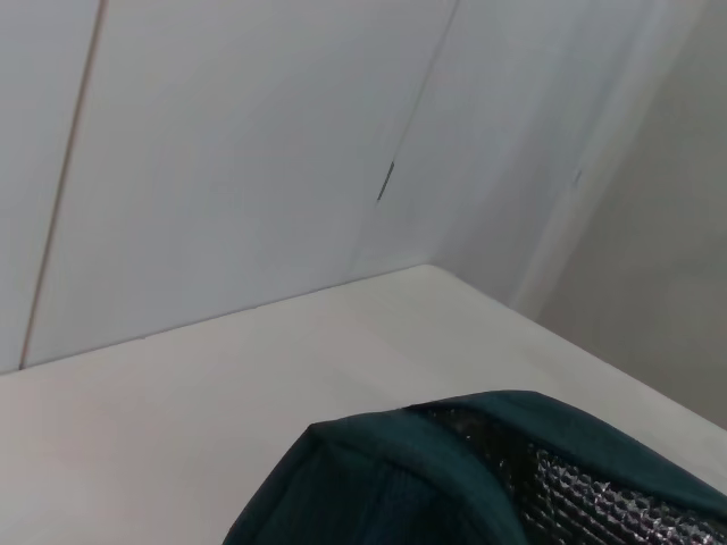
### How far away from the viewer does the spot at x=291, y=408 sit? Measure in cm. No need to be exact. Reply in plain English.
Approximately 53 cm.

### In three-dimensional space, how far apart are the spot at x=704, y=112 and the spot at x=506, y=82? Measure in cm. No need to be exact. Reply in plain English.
About 92 cm apart.

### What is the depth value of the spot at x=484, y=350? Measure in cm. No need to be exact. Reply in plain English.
Roughly 78 cm from the viewpoint.

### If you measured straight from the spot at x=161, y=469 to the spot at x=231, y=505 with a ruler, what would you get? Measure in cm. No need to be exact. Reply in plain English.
About 5 cm.

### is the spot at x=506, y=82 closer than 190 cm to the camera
Yes.

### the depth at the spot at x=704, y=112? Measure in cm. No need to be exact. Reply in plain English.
About 152 cm.

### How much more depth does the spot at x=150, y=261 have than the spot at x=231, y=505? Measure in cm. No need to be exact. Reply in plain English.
Just about 7 cm.

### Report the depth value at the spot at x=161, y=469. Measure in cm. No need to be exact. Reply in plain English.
Roughly 43 cm from the viewpoint.

